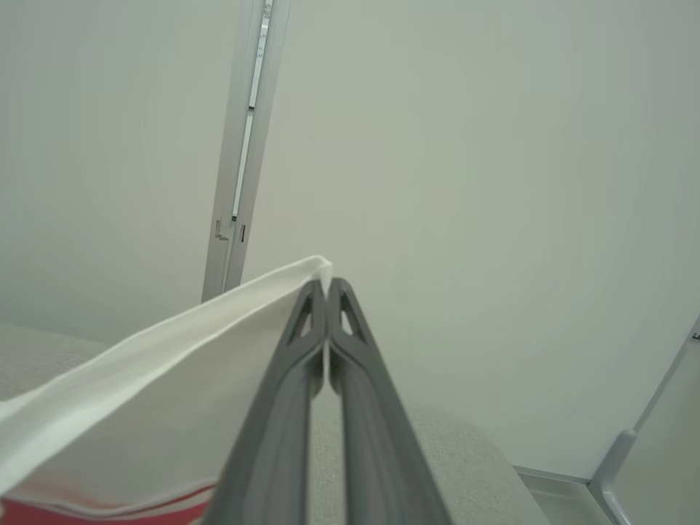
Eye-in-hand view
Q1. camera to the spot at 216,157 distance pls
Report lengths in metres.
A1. 0.550 metres.

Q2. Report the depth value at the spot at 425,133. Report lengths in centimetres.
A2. 58.5 centimetres.

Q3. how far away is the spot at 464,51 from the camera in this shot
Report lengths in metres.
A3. 0.553 metres.

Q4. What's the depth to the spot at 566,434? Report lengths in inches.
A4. 33.9 inches.

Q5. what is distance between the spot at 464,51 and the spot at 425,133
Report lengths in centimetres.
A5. 12.8 centimetres.

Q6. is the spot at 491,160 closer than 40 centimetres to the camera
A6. Nope.

